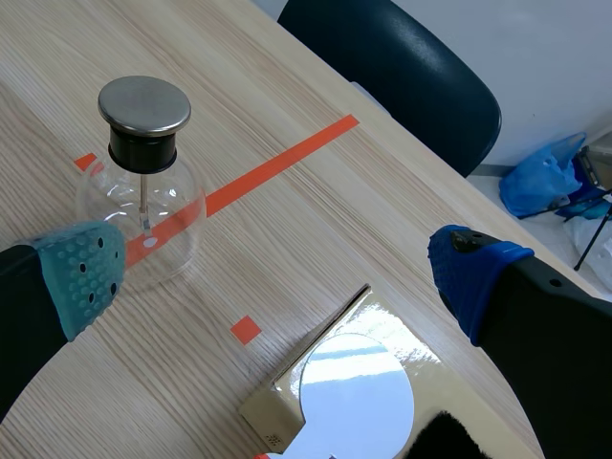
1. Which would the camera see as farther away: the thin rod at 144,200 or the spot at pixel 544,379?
the thin rod at 144,200
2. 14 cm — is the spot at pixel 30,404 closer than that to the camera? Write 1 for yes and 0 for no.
0
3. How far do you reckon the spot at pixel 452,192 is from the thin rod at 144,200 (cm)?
40.2 cm
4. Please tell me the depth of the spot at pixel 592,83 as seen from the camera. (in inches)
54.6 in
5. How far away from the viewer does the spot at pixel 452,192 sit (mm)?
508 mm
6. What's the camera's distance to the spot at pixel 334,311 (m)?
0.351 m
